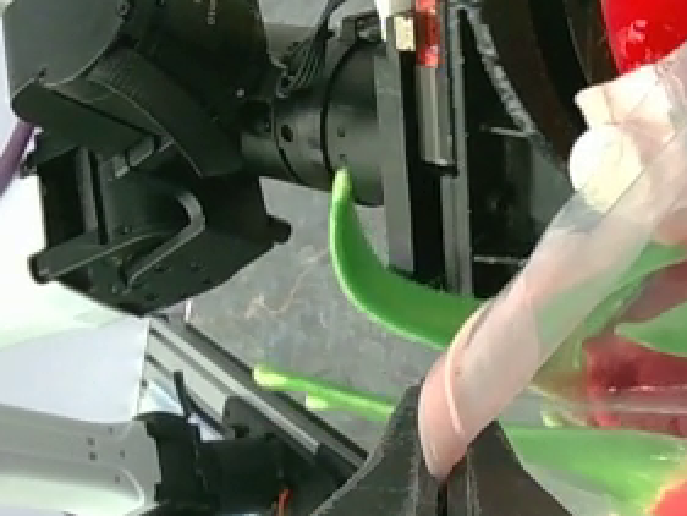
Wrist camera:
**Question:** Distance of the surface at (490, 473) from camera < 200 mm? True or false?
**Answer:** True

**Question:** Let me know the depth of the surface at (465, 189). Give it in mm.
**Answer:** 273

**Question:** How far does the surface at (177, 99) lie from the point of view of this shot? Give it in mm.
**Answer:** 306

